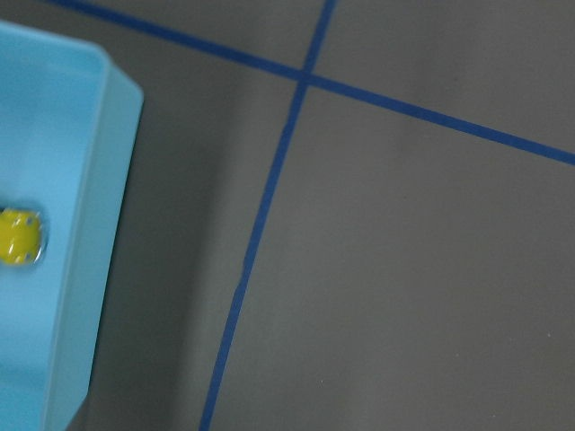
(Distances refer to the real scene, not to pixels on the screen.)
Prompt: How far does the spot at <197, 205> sit from the spot at <124, 112>?
Response: The estimated distance from the spot at <197, 205> to the spot at <124, 112> is 4.2 inches.

Prompt: How far does the spot at <305, 307> sit from the spot at <190, 225>?
Response: The estimated distance from the spot at <305, 307> to the spot at <190, 225> is 5.4 inches.

Prompt: How far does the spot at <422, 262> sit from the spot at <375, 18>?
Response: The estimated distance from the spot at <422, 262> to the spot at <375, 18> is 9.3 inches.

Prompt: camera to the spot at <422, 262> distance pls
Response: The spot at <422, 262> sits 16.0 inches from the camera.

Prompt: Checking: how far is the spot at <375, 18> from my camera right now?
Response: The spot at <375, 18> is at a depth of 15.0 inches.

